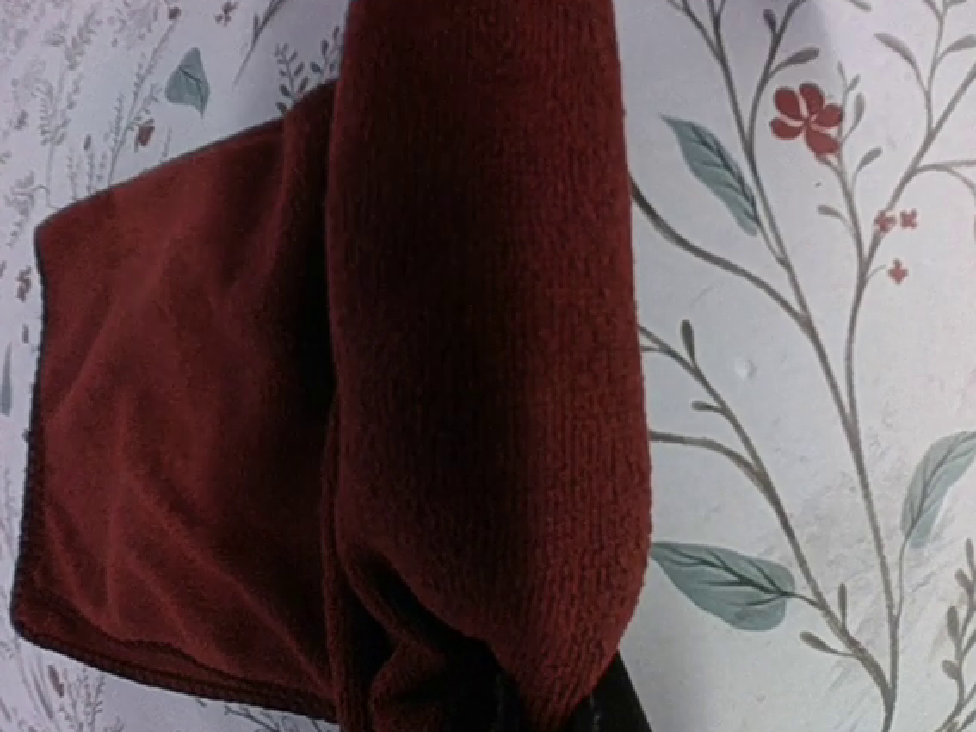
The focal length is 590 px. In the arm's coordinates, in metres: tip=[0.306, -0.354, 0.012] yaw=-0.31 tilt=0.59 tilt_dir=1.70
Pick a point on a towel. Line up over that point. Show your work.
Towel: pixel (293, 290)
Going straight down, the gripper lands at: (565, 625)
Gap right in the picture ~ -0.048 m
Gap up in the picture ~ 0.064 m
Picture right, in the arm's axes = (cos(yaw), sin(yaw)) = (cos(-0.31), sin(-0.31)) = (0.952, -0.305)
Picture up, in the arm's axes = (-sin(yaw), cos(yaw)) = (0.305, 0.952)
Move = gap right * picture right + gap up * picture up = -0.048 * (0.952, -0.305) + 0.064 * (0.305, 0.952) = (-0.026, 0.076) m
Target = tip + move = (0.306, -0.354) + (-0.026, 0.076) = (0.280, -0.278) m
Distance to move = sqrt((-0.026)**2 + 0.076**2) = 0.080 m
Lined up before moving (within 0.02 m)? 0.080 >= 0.02, so no
